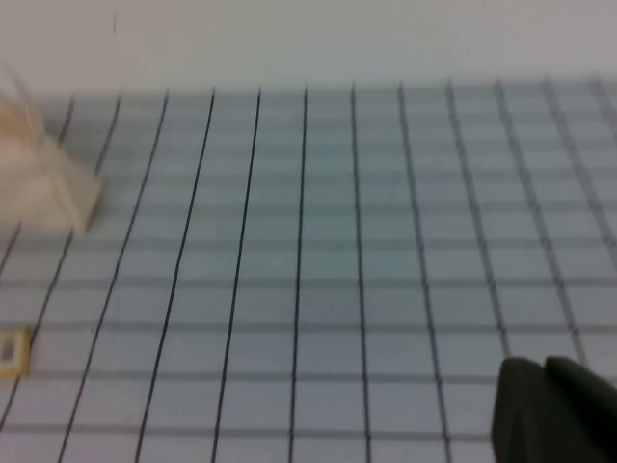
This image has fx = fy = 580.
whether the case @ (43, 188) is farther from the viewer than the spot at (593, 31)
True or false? False
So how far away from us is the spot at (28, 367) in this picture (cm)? 42.4 centimetres
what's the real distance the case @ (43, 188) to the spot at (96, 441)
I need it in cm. 21.4 centimetres
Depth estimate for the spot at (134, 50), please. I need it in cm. 58.8 centimetres
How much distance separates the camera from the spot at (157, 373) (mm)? 416 millimetres
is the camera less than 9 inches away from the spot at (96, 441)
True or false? False
